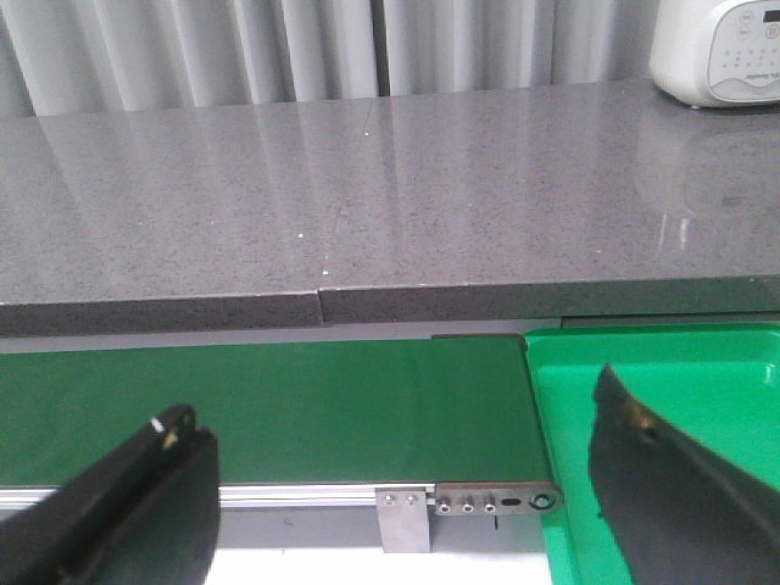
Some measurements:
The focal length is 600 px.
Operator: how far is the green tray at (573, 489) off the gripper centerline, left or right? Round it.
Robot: right 14 centimeters
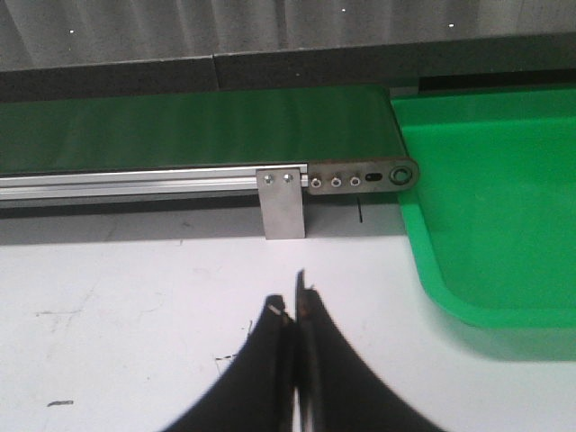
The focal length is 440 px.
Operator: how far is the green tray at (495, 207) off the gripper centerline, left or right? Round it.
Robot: right 17 centimeters
